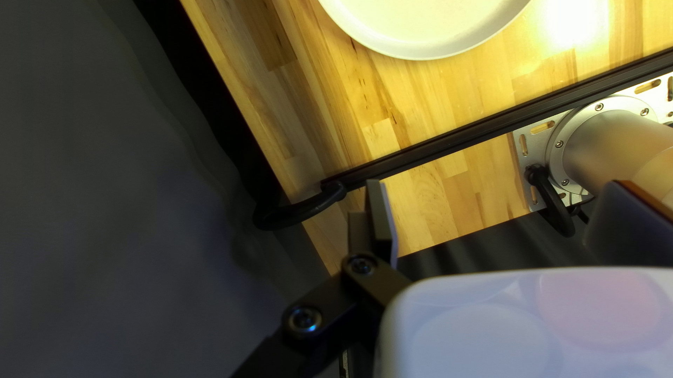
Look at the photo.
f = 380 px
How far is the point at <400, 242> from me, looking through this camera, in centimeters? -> Estimated at 51.4 cm.
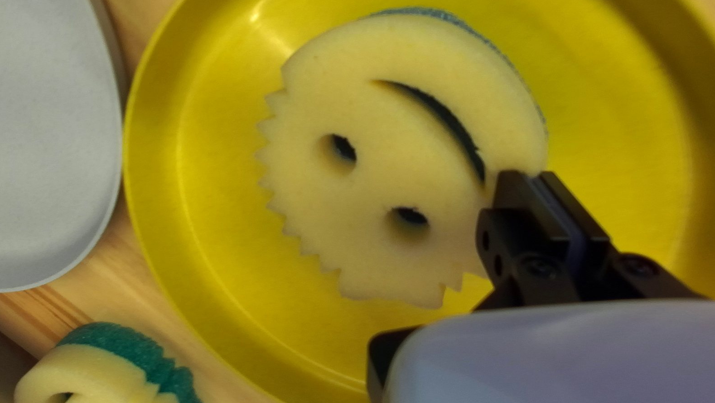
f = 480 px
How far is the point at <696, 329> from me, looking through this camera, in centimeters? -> Estimated at 7.7 cm.
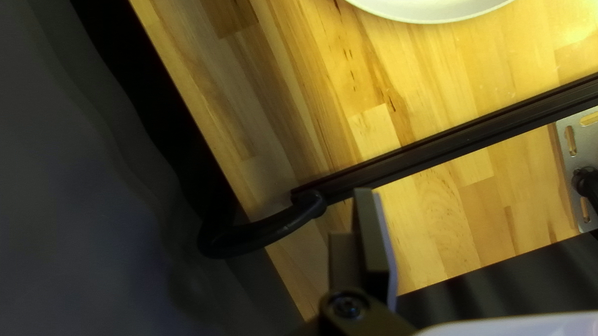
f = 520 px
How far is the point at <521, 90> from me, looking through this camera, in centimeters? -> Estimated at 43.4 cm.
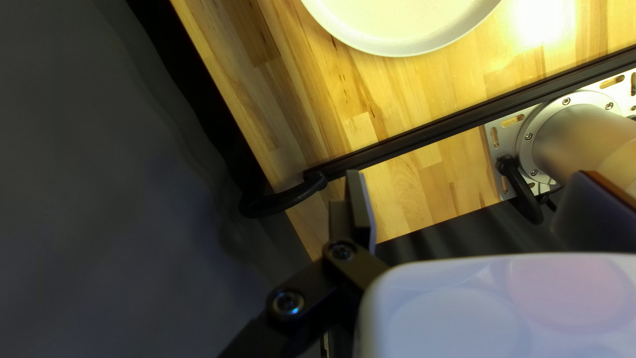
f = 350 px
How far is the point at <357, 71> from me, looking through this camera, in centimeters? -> Estimated at 41.0 cm.
